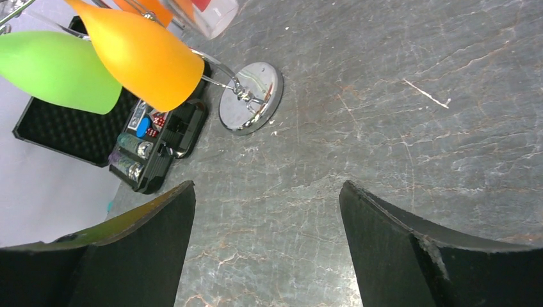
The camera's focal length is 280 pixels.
- what is the distance from camera to the surface at <437, 150> minus the distance to the surface at <387, 283>
Use centimetres.
- about 20.5 cm
- I'm wondering how far the surface at <238, 47> is from the surface at <454, 238>. Use centimetres.
- about 62.2 cm
- Is the surface at <534, 167> further away from the camera than the surface at <15, 124>? (yes/no)
- no
- Between the surface at <15, 124> and the surface at <387, 283>, how far is it? Use centimetres.
- about 82.7 cm
- camera to the surface at <454, 238> distance pls
Use centimetres.
- about 7.3 cm
